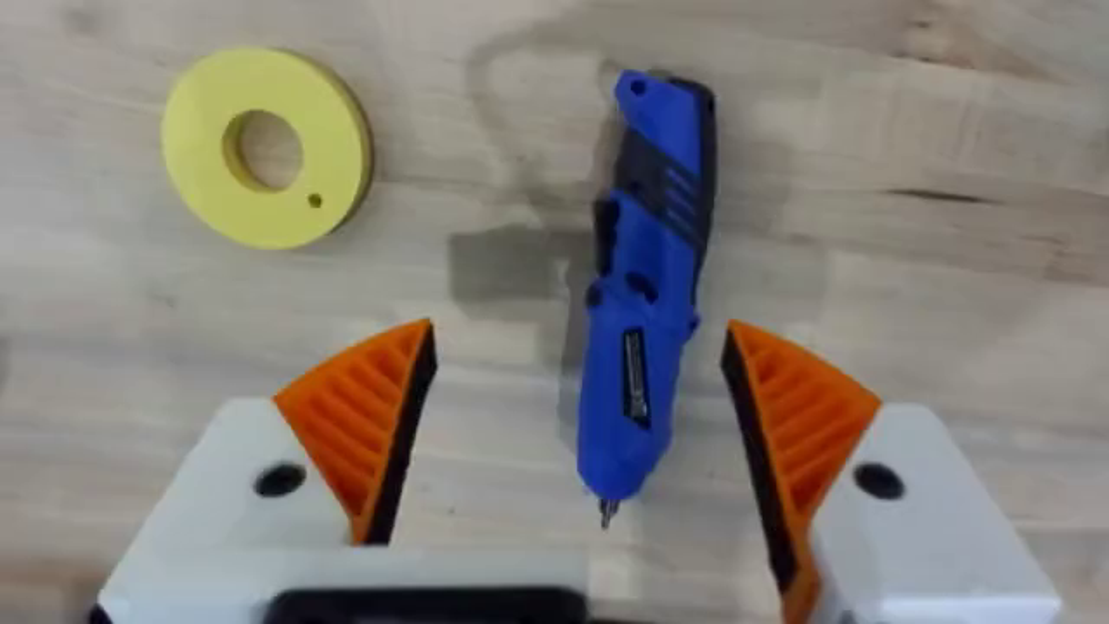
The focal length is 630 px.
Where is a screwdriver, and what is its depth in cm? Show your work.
Position in the image: (645, 330)
Edge pixels: (588, 294), (698, 308)
Size in the image = √((698 - 588)² + (308 - 294)²) = 111 px
True size ≈ 5.2 cm
Distance = focal length × true size / size in the image = 630 × 5.2 / 111 = 29.5 cm
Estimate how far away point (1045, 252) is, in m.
0.32
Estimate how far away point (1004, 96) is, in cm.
30.0
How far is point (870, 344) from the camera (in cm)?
33.8
